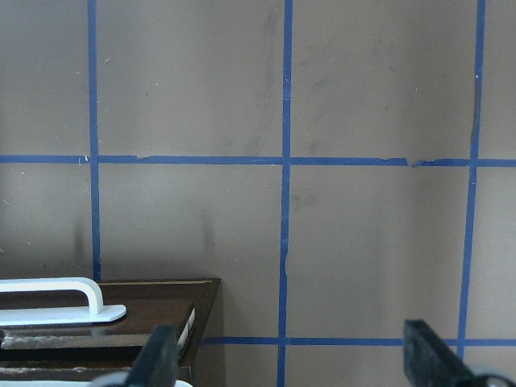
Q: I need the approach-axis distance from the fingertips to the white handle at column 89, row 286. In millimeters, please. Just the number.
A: 196
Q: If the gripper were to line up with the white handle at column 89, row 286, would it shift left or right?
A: left
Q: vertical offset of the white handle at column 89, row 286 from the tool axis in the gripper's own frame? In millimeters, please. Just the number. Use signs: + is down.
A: 52
